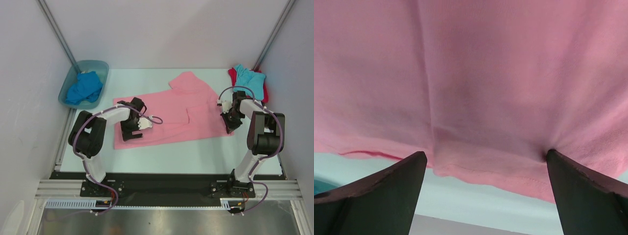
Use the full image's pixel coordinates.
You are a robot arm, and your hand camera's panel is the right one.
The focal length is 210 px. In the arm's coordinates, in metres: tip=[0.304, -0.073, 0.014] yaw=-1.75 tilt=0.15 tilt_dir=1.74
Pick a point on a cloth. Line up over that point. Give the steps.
Cloth: at (501, 80)
Spot straight below the gripper: (485, 150)
Error right in the image ≈ 0.009 m
Error up in the image ≈ 0.065 m
Image right, in the arm's axes = (cos(yaw), sin(yaw)) = (cos(-1.75), sin(-1.75)) = (-0.178, -0.984)
Image up, in the arm's axes = (-sin(yaw), cos(yaw)) = (0.984, -0.178)
Move = error right × image right + error up × image up = 0.009 × (-0.178, -0.984) + 0.065 × (0.984, -0.178) = (0.062, -0.020) m
Goal = tip + move = (0.304, -0.073) + (0.062, -0.020) = (0.366, -0.093) m
Length of the move = √(0.062² + (-0.020)²) = 0.065 m
Lined up before the move (within 0.02 m)? 0.065 ≥ 0.02, so no
